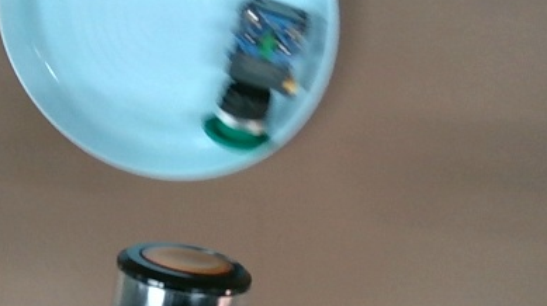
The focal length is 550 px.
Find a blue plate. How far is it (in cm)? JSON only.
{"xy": [124, 4], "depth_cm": 30.3}
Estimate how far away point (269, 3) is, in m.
0.277
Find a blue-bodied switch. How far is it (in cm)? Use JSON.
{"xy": [262, 61], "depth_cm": 27.4}
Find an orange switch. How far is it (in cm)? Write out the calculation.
Position in the image: (180, 296)
Edges: (117, 283), (245, 302)
Size in the image = √((245 − 117)² + (302 − 283)²) = 129 px
Physical size ≈ 3.2 cm
Depth = focal length × physical size ÷ size in the image = 550 × 3.2 ÷ 129 = 13.6 cm
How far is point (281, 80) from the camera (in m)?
0.276
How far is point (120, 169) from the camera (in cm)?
35.8
